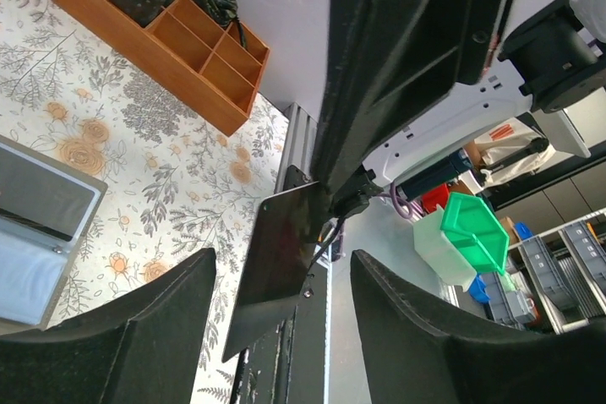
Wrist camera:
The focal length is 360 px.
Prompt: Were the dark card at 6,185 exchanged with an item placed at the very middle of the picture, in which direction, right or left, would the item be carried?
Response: left

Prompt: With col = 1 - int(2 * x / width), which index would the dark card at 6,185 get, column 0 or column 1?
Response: column 1

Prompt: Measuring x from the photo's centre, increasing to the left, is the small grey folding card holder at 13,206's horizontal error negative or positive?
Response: positive

